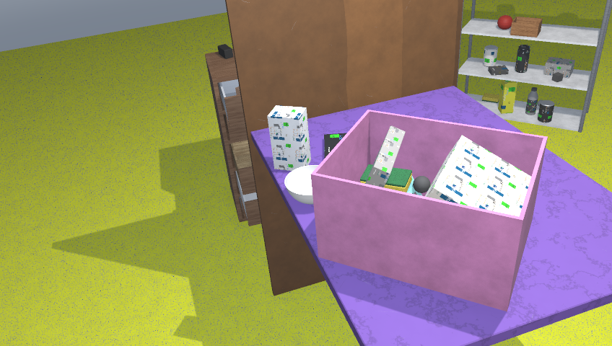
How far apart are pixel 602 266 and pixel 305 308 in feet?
3.814

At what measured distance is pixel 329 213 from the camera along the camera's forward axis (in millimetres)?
1101

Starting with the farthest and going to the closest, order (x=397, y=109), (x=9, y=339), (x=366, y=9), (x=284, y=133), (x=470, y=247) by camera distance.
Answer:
(x=9, y=339) > (x=397, y=109) > (x=366, y=9) > (x=284, y=133) > (x=470, y=247)

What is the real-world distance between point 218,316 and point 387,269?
3.643 feet

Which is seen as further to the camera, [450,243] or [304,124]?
[304,124]

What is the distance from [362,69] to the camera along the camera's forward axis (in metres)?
1.724

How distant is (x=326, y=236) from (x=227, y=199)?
160.1 cm

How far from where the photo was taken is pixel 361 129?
49.25 inches

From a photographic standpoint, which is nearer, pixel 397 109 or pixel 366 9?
pixel 366 9

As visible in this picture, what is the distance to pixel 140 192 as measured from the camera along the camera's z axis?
2.802 meters

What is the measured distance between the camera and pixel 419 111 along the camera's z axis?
1.730 m

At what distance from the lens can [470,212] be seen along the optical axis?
939 mm

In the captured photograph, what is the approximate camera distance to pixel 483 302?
103.2cm

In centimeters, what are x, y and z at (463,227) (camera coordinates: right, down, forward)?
(28.2, 9.8, 96.2)

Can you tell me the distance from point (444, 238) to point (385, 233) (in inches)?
4.60

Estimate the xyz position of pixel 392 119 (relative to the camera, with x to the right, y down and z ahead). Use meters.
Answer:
(0.202, -0.126, 1.259)

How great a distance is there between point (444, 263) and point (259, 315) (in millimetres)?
1149

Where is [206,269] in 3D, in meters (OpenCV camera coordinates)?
(-0.421, 0.406, 2.264)

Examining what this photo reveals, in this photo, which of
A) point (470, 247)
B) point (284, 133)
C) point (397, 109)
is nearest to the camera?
point (470, 247)

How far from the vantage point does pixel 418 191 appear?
1.229 metres

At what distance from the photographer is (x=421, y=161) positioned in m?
1.283

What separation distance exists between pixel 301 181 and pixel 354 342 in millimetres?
767
